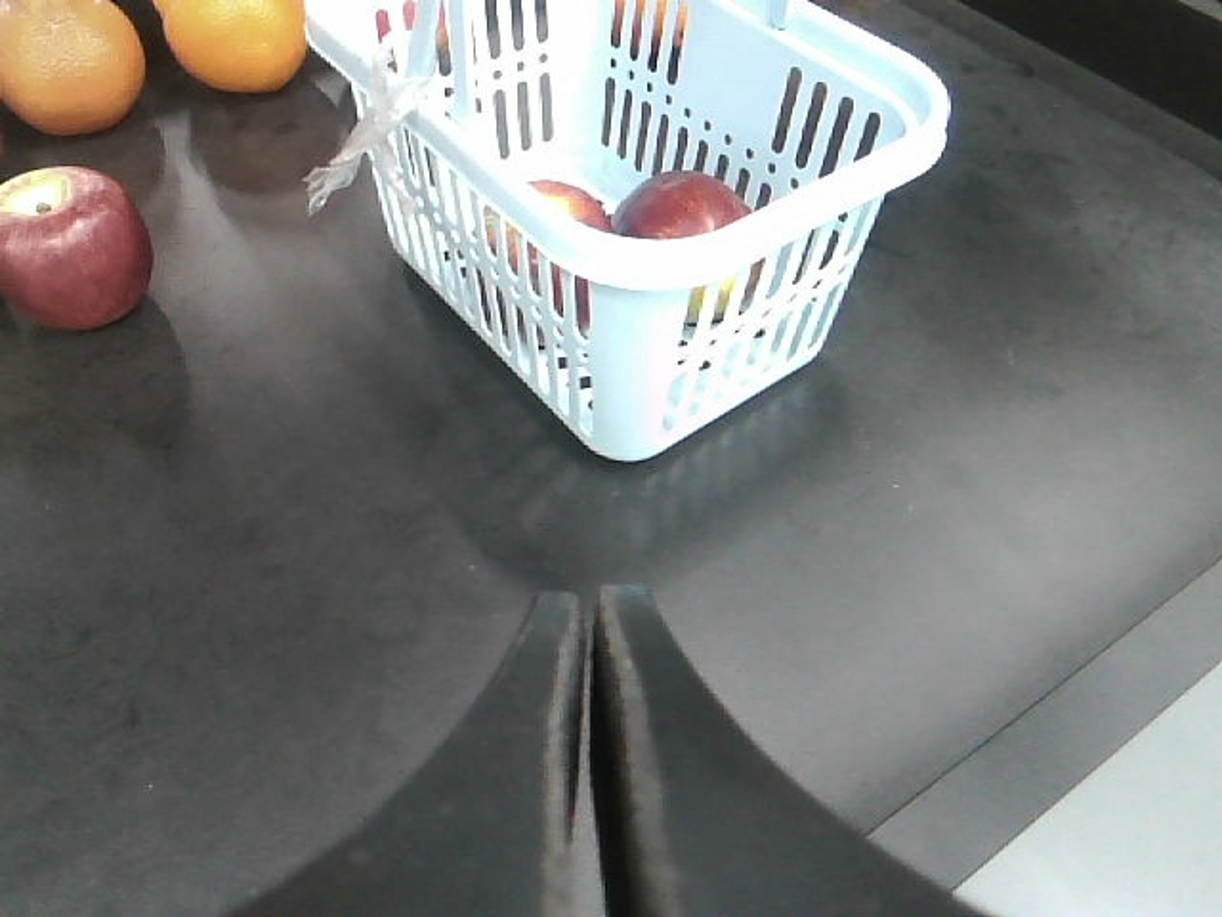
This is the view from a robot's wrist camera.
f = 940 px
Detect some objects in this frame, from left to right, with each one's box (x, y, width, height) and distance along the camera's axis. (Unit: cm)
1. red apple: [0, 166, 153, 165], 46.3 cm
2. orange: [0, 0, 145, 136], 57.6 cm
3. white plastic basket: [307, 0, 642, 460], 37.3 cm
4. red apple: [485, 180, 126, 152], 46.8 cm
5. red apple: [611, 170, 139, 69], 46.9 cm

